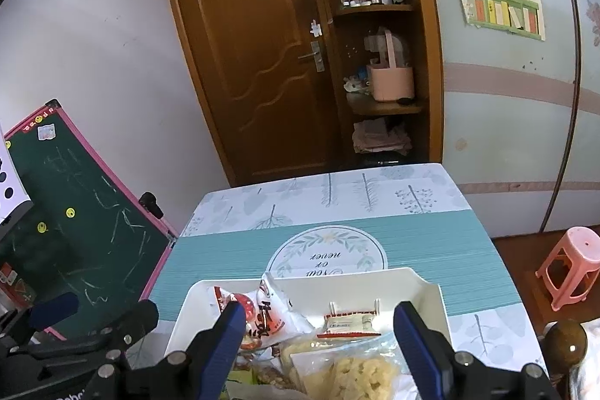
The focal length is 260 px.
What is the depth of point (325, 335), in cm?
27.9
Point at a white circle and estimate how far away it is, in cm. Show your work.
Position in the image: (329, 248)
Edge pixels: (273, 254), (381, 245)
Size in pixels = √((381 - 273)² + (254 - 245)²) = 108 px
Real size ≈ 19.1 cm
Depth = focal length × real size / size in pixels = 260 × 19.1 / 108 = 46.0 cm
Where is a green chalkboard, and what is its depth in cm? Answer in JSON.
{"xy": [93, 216], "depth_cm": 54.2}
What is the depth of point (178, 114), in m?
1.22
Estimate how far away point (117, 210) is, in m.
0.62
